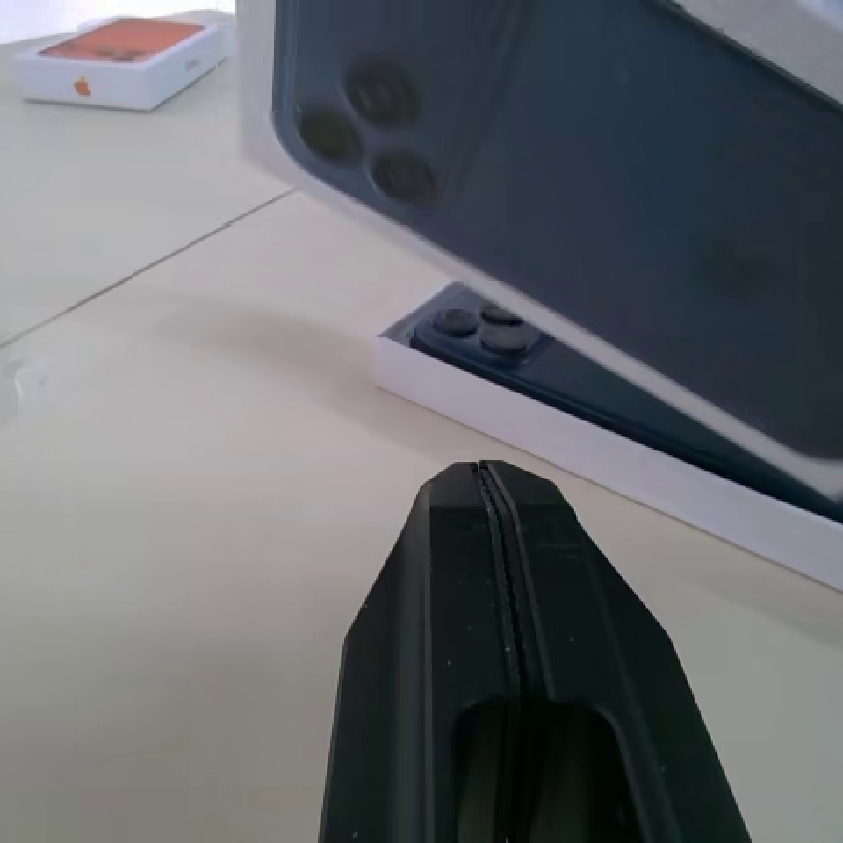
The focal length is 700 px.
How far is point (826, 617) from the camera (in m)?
0.184
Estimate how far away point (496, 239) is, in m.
0.139
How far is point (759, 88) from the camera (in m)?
0.101
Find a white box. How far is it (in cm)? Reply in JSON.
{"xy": [111, 83], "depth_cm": 47.8}
